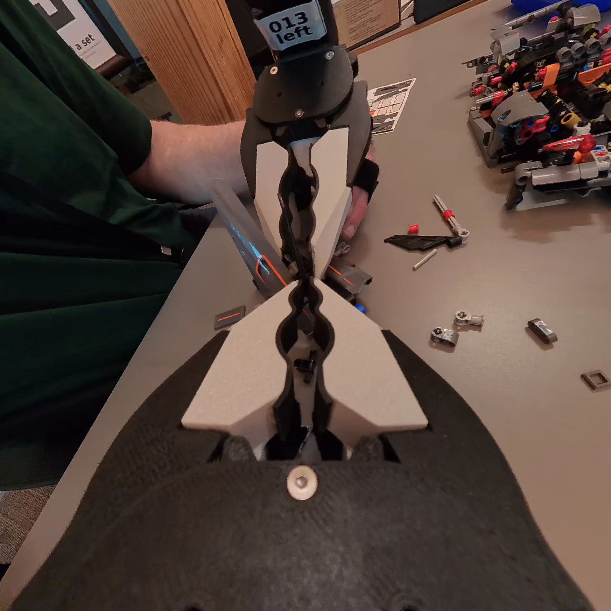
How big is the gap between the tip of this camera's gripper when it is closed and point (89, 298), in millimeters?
210

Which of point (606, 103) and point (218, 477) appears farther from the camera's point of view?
point (606, 103)

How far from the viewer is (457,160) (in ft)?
0.854

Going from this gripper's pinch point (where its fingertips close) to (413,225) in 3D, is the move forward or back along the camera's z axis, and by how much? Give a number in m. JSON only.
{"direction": "forward", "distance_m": 0.079}

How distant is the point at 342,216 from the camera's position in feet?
0.548

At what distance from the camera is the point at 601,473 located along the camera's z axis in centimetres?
11.1

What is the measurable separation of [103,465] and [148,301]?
261 mm

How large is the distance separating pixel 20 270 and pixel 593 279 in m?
0.382

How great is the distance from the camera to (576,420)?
0.404 feet

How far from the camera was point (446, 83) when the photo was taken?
36.0 centimetres

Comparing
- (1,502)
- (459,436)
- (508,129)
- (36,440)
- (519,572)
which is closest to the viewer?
(519,572)

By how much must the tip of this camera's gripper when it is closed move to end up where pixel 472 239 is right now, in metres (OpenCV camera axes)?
(0.131, -0.037, 0.049)

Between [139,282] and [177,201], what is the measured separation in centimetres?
16.3

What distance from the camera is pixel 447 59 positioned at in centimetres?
40.3

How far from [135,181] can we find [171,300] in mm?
181

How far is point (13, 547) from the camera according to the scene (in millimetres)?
1007

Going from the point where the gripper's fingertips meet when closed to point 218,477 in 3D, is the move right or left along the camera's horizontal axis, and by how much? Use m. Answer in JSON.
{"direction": "left", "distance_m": 0.018}

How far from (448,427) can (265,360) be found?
0.053 metres

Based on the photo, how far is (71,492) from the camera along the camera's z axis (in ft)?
0.650

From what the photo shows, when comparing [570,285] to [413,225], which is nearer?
[570,285]

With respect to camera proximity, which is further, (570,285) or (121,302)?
(121,302)

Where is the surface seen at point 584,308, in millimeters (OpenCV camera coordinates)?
(161, 2, 148)

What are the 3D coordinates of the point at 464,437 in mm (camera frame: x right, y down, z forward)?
(38, 32, 61)

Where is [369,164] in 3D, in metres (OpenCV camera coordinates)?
(0.048, -0.107, 0.194)

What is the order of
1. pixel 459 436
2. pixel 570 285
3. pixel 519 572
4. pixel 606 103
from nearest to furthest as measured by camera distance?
pixel 519 572 → pixel 459 436 → pixel 570 285 → pixel 606 103

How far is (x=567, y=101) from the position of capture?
21.5 centimetres

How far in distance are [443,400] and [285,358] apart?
0.153 ft
